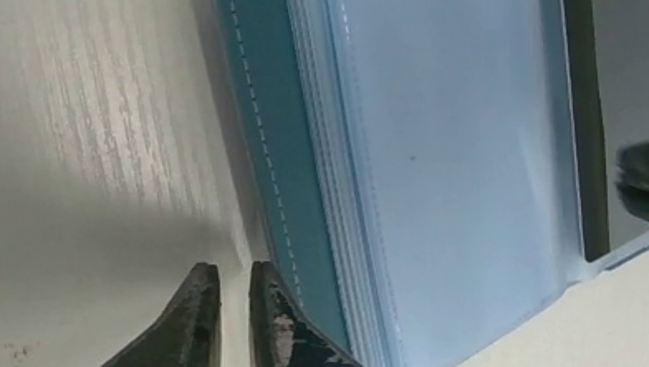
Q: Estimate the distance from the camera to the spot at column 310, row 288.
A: About 6.2 in.
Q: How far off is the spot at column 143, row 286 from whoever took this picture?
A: About 5.7 in.
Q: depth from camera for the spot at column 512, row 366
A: About 8.2 in.
